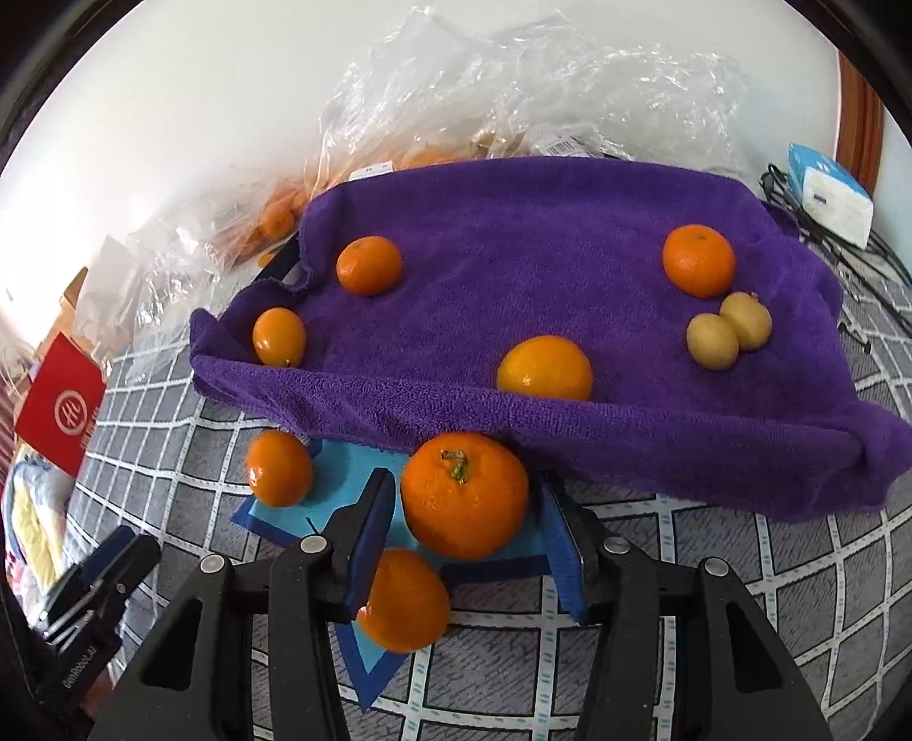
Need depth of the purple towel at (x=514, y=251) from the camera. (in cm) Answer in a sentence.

In camera coordinates, the purple towel at (x=514, y=251) has a depth of 19.7 centimetres.

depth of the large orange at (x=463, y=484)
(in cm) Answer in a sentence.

From the viewpoint of this photo, the large orange at (x=463, y=484) is 9.6 centimetres away.

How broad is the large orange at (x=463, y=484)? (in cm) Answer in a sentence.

The physical width of the large orange at (x=463, y=484) comes out to 3.8 centimetres.

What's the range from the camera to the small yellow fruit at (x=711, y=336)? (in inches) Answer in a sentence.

From the lens, the small yellow fruit at (x=711, y=336) is about 4.6 inches away.

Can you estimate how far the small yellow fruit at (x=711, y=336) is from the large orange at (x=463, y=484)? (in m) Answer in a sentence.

The large orange at (x=463, y=484) and the small yellow fruit at (x=711, y=336) are 0.114 metres apart.

